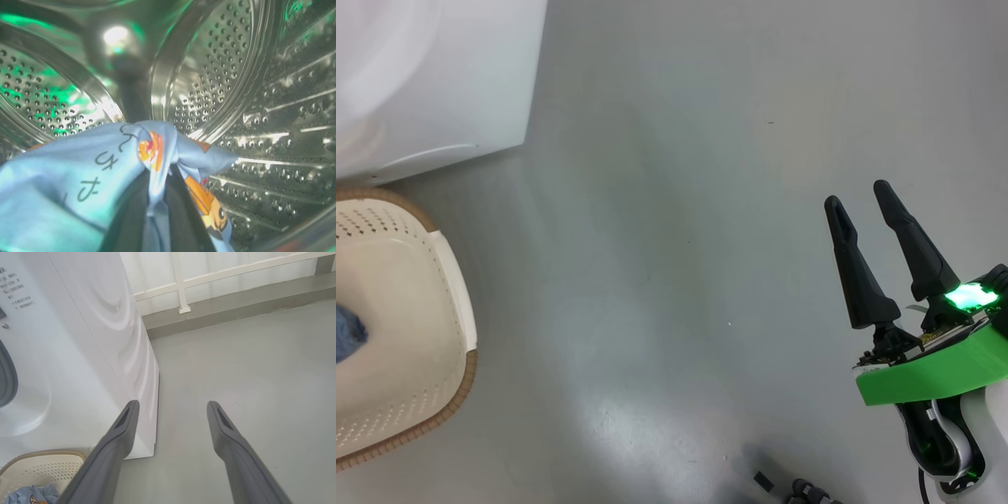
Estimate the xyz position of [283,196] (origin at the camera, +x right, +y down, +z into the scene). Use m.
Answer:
(0.153, 0.093, 0.224)

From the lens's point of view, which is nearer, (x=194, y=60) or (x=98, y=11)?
(x=98, y=11)

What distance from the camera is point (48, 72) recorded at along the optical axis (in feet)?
0.900

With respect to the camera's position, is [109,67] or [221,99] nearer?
[109,67]

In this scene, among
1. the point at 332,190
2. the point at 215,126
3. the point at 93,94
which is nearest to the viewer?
the point at 332,190

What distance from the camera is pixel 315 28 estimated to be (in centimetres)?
23.3

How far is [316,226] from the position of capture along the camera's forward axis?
0.115 metres

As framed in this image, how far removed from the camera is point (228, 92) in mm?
359

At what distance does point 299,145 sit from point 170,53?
0.233 m

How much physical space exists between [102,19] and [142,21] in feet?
0.185

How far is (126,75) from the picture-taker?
0.288m

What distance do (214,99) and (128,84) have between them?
0.178 m

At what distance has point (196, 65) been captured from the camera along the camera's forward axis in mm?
321

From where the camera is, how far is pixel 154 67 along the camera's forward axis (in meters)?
0.289

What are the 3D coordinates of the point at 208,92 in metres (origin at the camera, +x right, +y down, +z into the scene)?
(0.081, -0.066, 0.355)

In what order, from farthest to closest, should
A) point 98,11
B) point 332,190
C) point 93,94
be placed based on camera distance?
1. point 93,94
2. point 98,11
3. point 332,190

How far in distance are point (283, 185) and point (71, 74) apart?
360 millimetres

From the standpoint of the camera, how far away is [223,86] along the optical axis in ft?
1.162

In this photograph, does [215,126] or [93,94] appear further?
[215,126]

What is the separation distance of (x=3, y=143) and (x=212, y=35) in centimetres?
40.0

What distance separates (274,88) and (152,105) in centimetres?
21.3

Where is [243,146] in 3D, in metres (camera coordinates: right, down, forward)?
(0.137, 0.038, 0.315)

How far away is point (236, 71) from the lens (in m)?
0.342
